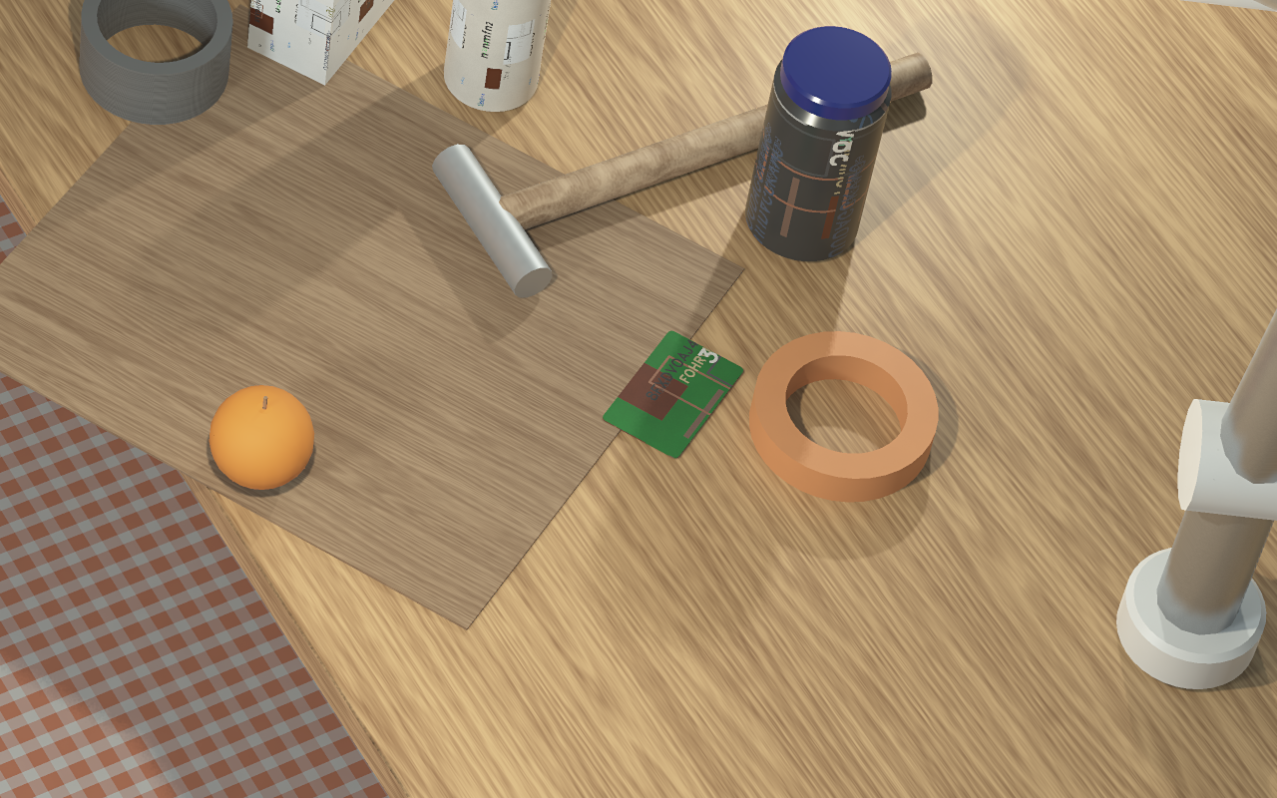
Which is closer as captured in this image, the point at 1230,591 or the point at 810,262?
the point at 1230,591

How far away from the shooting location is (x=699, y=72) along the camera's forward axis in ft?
9.769

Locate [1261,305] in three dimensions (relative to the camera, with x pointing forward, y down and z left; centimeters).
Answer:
(291.3, -6.0, -39.9)

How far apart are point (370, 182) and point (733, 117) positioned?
0.238m

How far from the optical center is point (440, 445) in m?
2.761

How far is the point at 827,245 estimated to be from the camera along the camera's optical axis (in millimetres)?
2873

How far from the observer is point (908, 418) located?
2.790m

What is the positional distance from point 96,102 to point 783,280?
45.1 centimetres

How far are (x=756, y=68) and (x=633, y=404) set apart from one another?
0.301 meters

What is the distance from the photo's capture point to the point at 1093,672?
107.06 inches

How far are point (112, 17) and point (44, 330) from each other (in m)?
0.247

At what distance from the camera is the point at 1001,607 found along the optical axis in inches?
107.89

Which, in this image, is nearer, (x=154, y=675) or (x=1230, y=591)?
(x=1230, y=591)

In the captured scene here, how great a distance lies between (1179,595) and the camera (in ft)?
8.806

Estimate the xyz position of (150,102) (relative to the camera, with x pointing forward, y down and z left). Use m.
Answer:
(2.873, -0.187, 0.308)

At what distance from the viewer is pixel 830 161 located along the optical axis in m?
2.805

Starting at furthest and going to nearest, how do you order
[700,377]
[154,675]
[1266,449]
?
[154,675] → [700,377] → [1266,449]

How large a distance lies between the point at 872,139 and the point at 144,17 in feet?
1.600

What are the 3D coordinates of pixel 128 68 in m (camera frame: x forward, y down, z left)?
(2.852, -0.207, 0.320)

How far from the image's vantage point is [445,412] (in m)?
2.777

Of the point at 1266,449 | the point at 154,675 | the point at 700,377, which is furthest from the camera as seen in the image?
the point at 154,675

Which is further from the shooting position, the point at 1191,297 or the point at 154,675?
the point at 154,675

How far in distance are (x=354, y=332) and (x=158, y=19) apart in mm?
278
